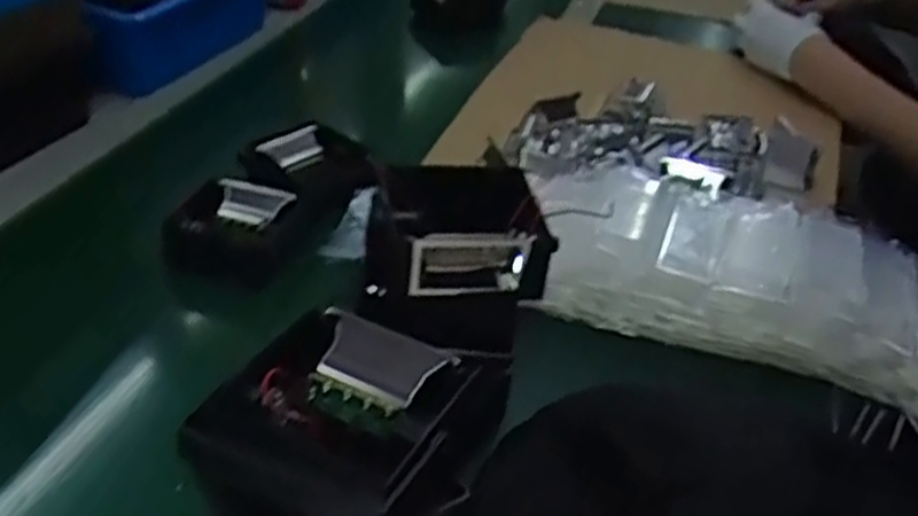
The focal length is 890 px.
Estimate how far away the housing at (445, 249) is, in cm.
50.6
